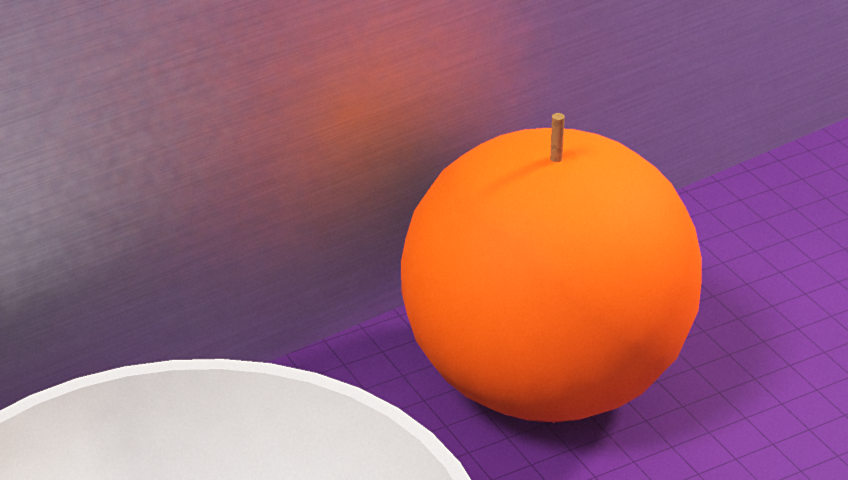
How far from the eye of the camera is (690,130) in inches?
19.18

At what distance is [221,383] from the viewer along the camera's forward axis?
385 mm

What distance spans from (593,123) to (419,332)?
8.3cm

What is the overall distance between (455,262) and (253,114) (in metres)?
0.051

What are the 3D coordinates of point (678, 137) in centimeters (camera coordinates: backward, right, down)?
(-48.6, 6.2, -2.5)

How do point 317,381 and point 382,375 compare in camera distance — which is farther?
point 382,375

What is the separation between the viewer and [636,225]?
1.293 ft

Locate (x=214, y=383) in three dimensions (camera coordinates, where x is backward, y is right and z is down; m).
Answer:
(-0.385, -0.040, 0.028)

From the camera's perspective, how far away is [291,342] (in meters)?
0.442

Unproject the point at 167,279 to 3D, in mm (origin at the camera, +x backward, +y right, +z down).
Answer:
(-411, -53, 8)

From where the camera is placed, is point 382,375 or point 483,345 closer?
point 483,345

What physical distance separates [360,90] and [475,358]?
6.3 cm

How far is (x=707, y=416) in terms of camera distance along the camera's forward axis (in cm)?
42.6

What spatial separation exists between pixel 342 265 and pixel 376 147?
0.095ft

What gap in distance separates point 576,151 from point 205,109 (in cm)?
7.5

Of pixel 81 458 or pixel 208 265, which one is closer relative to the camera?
pixel 81 458

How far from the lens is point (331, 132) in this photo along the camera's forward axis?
1.371 ft

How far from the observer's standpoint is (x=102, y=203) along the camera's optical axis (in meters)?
0.392

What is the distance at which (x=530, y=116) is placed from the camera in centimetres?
45.1

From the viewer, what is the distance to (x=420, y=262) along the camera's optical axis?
40.4 cm
